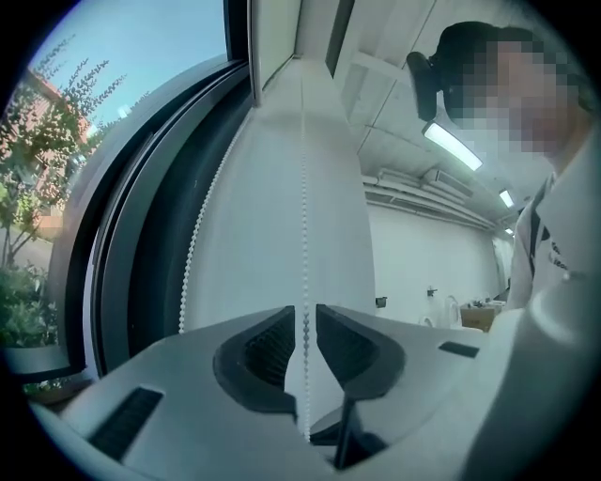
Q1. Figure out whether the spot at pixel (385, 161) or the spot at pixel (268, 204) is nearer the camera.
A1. The spot at pixel (268, 204)

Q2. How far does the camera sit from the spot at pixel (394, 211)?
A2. 208.0 cm

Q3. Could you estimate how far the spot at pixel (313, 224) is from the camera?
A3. 17.5 cm

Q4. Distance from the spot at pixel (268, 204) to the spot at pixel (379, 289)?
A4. 193.0 cm

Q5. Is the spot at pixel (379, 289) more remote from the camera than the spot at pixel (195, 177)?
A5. Yep

